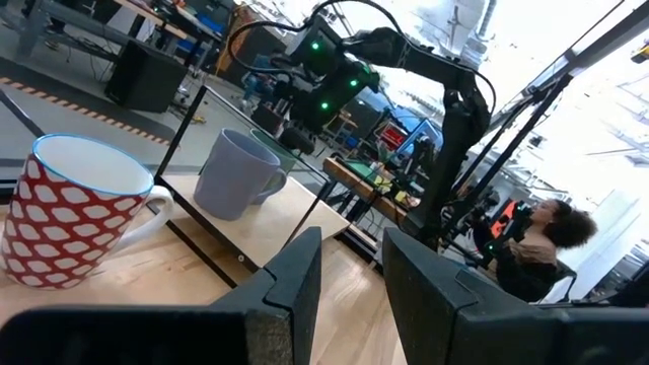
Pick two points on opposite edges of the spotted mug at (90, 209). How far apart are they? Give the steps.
Actual span ≈ 12.3 cm
Opposite edges: (64, 288), (111, 147)
Span in pixels = √((111 − 64)² + (288 − 147)²) = 149 px
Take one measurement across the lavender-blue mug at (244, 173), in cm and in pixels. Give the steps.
Actual span ≈ 11.7 cm
Opposite edges: (222, 218), (259, 144)
Span in pixels = √((259 − 222)² + (218 − 144)²) = 83 px
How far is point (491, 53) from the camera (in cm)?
383.1
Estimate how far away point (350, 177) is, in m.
1.732
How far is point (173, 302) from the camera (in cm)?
32.8
